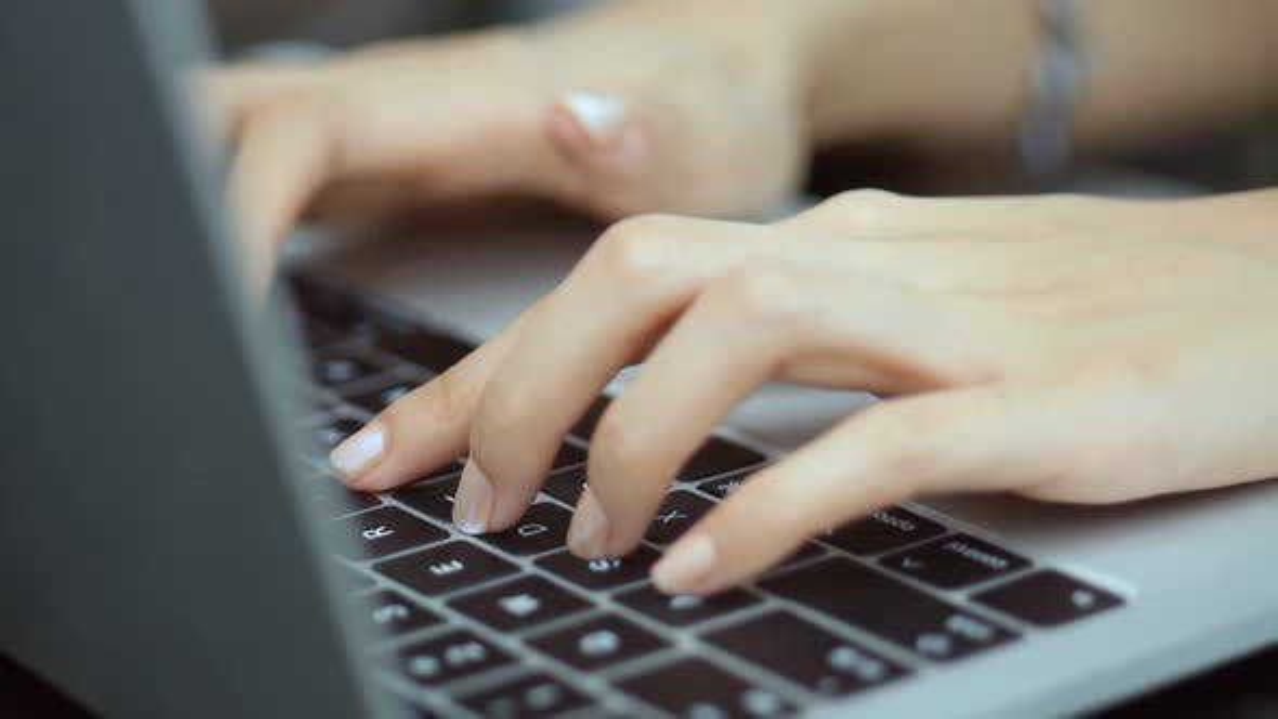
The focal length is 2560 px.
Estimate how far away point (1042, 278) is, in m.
0.423
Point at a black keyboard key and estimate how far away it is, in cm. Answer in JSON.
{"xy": [889, 609], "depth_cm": 35.8}
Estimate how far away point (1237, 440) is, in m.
0.393
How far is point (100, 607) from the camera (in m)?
0.334
